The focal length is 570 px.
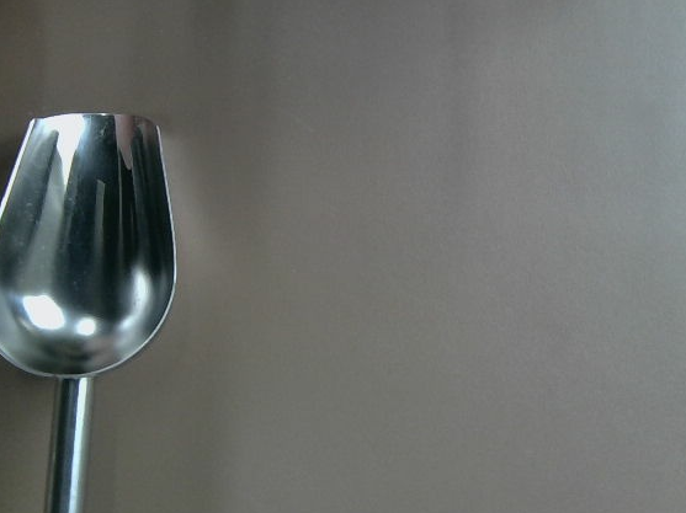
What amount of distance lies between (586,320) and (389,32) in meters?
0.206

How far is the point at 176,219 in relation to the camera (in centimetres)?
32.5

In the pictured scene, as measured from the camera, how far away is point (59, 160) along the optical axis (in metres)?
0.305

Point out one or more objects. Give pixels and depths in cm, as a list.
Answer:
- metal scoop [78, 245]: 30.3 cm

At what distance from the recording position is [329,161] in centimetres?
33.2

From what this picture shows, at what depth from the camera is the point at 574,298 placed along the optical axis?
13.34 inches

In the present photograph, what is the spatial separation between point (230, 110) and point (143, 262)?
0.332ft

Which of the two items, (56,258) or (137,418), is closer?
(56,258)

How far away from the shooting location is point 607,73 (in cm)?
34.4

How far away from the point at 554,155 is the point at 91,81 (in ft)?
0.903

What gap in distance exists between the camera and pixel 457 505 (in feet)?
1.087

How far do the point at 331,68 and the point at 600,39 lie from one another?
164mm

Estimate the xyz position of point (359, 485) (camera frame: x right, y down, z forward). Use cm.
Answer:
(0.9, 13.0, 32.8)

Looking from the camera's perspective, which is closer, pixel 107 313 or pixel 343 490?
pixel 107 313

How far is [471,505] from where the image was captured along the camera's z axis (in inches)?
13.06

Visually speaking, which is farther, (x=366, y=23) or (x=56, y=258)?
(x=366, y=23)

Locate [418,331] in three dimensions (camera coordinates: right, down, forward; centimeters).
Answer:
(4.4, 4.4, 33.3)

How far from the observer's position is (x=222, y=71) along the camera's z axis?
0.329m
